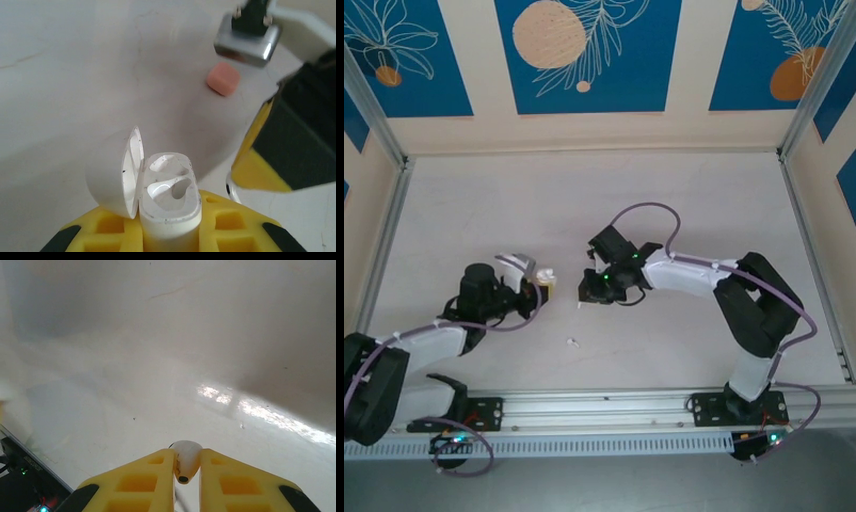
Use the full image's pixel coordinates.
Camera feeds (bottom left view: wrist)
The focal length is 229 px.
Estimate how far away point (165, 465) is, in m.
0.07
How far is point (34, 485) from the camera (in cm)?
32.2
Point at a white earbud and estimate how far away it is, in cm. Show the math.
Pixel: (186, 463)
Edges: (183, 440), (192, 477)
Apparent size = √((192 - 183)² + (477 - 440)²) = 38 px
Real size ≈ 1.4 cm
Depth = focal length · real size / apparent size = 229 · 1.4 / 38 = 8.4 cm
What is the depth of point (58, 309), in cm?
19.0
